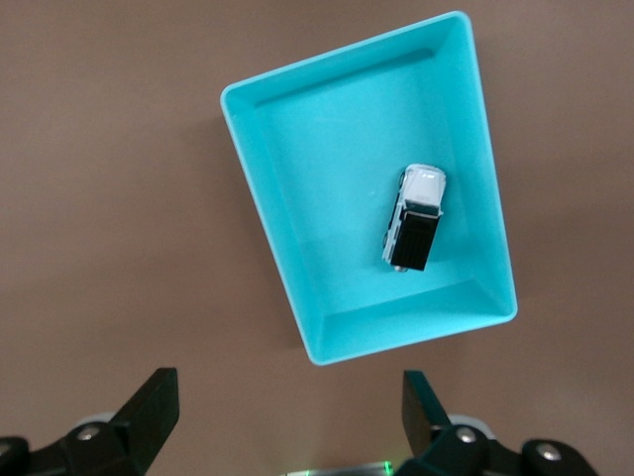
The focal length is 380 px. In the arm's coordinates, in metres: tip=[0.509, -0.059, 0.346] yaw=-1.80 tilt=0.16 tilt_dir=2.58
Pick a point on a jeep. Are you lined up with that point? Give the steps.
Jeep: pixel (416, 217)
Going straight down, the gripper lands at: (322, 214)
Offset right in the picture ~ 0.113 m
Offset up in the picture ~ 0.006 m
Picture right, in the arm's axes = (cos(yaw), sin(yaw)) = (cos(-1.80), sin(-1.80)) = (-0.227, -0.974)
Picture up, in the arm's axes = (-sin(yaw), cos(yaw)) = (0.974, -0.227)
Move = offset right * picture right + offset up * picture up = 0.113 * (-0.227, -0.974) + 0.006 * (0.974, -0.227) = (-0.020, -0.111) m
Goal = tip + move = (0.509, -0.059) + (-0.020, -0.111) = (0.489, -0.170) m
Distance to move = sqrt((-0.020)**2 + (-0.111)**2) = 0.113 m
Lined up (within 0.02 m)? 0.113 >= 0.02, so no
